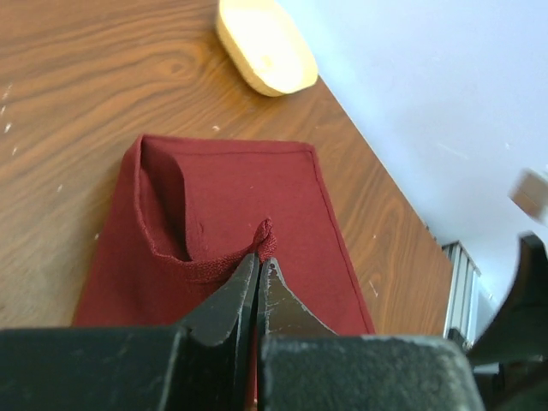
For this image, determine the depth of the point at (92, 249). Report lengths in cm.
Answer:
Around 25.2 cm.
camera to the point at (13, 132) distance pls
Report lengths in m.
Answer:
Around 0.243 m.
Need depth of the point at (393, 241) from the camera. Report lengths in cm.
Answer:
Around 54.1 cm.
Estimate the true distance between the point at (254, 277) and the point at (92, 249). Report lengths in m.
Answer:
Around 0.191 m.
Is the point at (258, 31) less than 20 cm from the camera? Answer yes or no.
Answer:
No.
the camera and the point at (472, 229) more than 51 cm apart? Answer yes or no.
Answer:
Yes.
